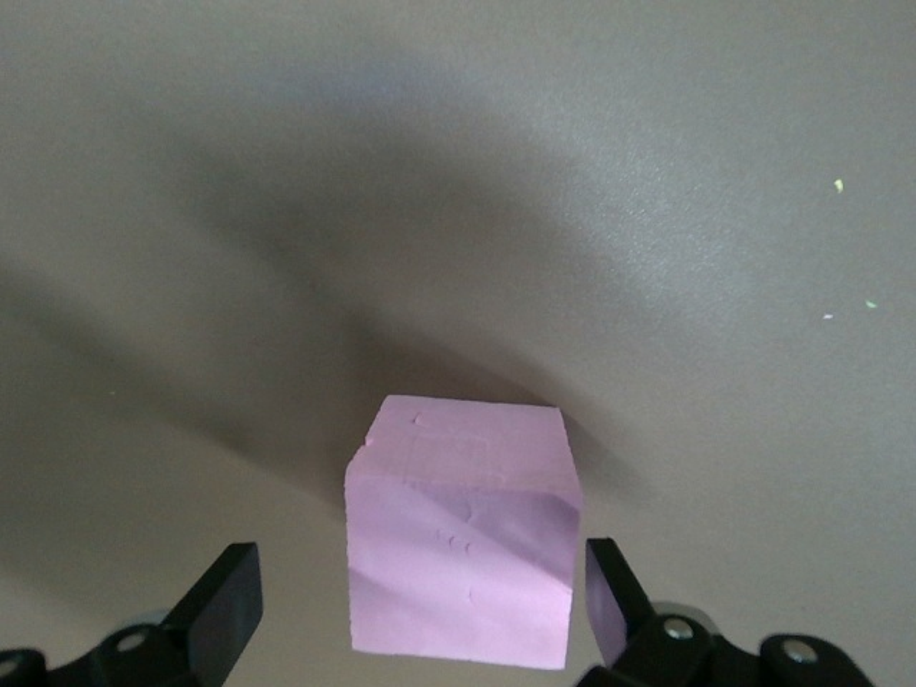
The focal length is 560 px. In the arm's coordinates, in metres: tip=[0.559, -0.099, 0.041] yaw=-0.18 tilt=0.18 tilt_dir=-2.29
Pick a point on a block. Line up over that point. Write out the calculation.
Block: at (463, 490)
Going straight down, the gripper lands at: (424, 547)
Gap right in the picture ~ 0.012 m
Gap up in the picture ~ 0.027 m
Picture right, in the arm's axes = (cos(yaw), sin(yaw)) = (cos(-0.18), sin(-0.18)) = (0.984, -0.179)
Picture up, in the arm's axes = (-sin(yaw), cos(yaw)) = (0.179, 0.984)
Move = gap right * picture right + gap up * picture up = 0.012 * (0.984, -0.179) + 0.027 * (0.179, 0.984) = (0.017, 0.024) m
Target = tip + move = (0.559, -0.099) + (0.017, 0.024) = (0.576, -0.075) m
Distance to move = sqrt(0.017**2 + 0.024**2) = 0.029 m
Already lined up (within 0.02 m)? 0.029 >= 0.02, so no
